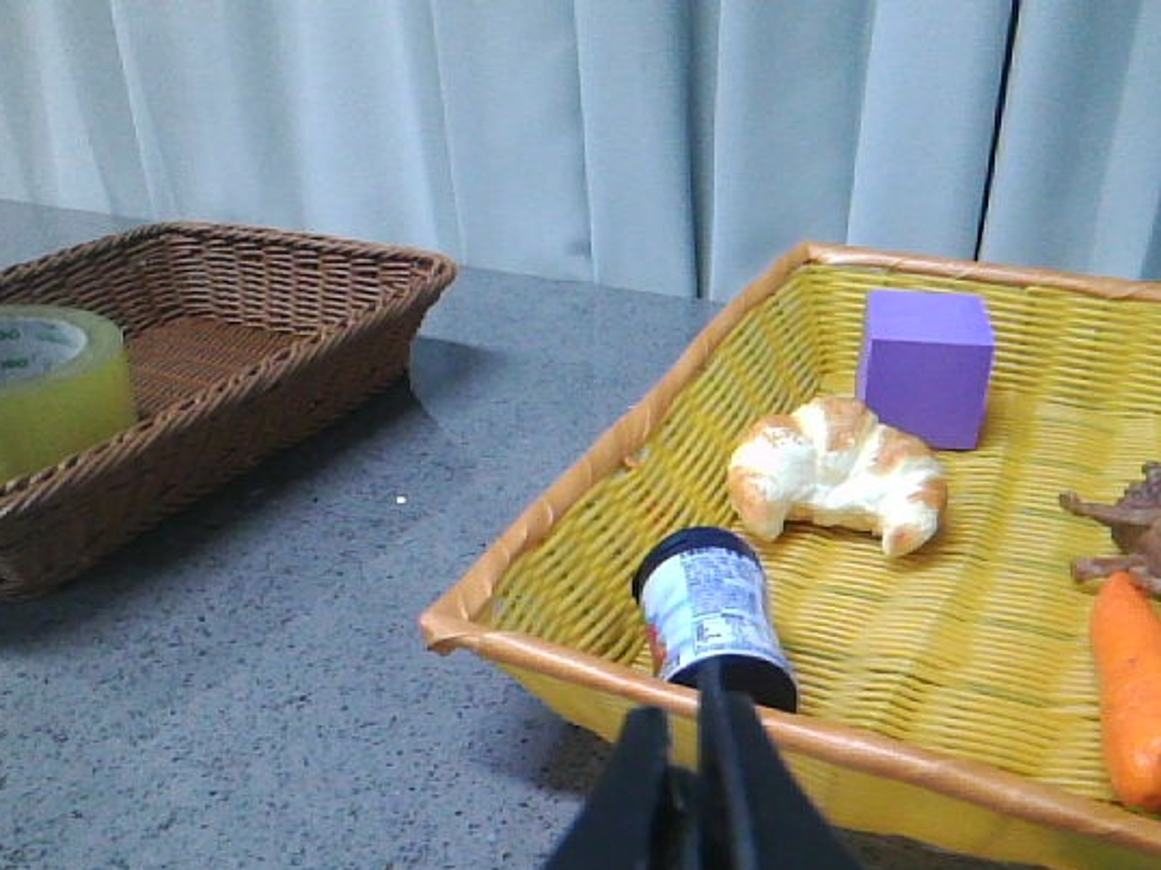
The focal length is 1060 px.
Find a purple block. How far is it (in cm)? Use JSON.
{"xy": [931, 344], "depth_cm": 51.2}
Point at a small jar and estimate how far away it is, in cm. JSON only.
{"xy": [702, 581], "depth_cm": 36.7}
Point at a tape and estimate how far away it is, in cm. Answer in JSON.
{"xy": [59, 361], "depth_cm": 49.4}
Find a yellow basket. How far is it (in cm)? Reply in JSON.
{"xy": [946, 724], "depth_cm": 37.7}
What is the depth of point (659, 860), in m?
0.085
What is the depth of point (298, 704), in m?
0.391
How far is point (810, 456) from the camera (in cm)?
46.9
